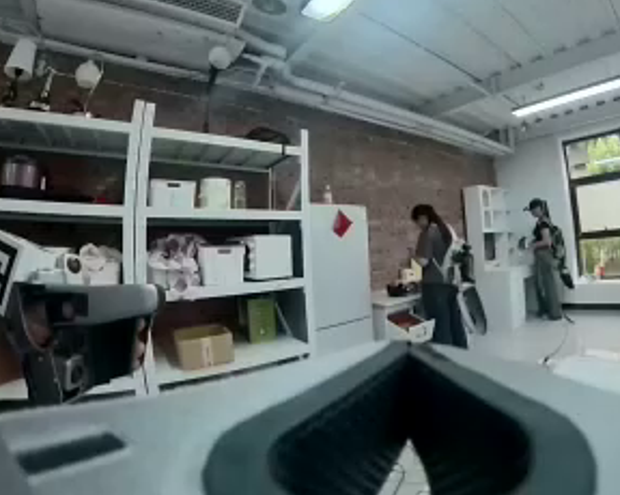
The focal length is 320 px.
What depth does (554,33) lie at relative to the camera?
71.94 inches

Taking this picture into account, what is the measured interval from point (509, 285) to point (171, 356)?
12.030ft

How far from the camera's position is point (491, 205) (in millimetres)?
4109

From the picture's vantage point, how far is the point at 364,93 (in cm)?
346.9

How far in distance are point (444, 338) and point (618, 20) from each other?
3231 millimetres

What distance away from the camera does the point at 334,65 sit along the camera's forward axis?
2877 millimetres

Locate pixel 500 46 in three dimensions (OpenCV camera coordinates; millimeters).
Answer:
(1612, -1802, 2192)

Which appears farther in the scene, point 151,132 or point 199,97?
point 199,97

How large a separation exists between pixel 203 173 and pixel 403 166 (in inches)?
89.39

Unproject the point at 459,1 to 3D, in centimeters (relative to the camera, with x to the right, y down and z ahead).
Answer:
(96.9, -177.4, 174.1)

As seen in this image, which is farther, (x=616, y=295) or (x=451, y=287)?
(x=616, y=295)

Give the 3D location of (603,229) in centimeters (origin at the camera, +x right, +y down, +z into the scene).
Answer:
(417.3, -10.3, 345.5)

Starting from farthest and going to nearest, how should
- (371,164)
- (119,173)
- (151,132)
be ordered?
(371,164), (119,173), (151,132)

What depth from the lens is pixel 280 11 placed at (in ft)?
5.274

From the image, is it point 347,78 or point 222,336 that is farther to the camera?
point 347,78

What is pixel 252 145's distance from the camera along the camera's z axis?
2.046 metres

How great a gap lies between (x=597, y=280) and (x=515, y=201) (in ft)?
5.938

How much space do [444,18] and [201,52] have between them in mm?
1851

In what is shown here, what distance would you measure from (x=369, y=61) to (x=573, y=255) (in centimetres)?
406.9

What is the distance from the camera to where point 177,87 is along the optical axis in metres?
2.436

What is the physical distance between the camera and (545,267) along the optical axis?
3478mm

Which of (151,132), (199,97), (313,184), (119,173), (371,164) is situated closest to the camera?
(151,132)

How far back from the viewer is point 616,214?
10.707 feet
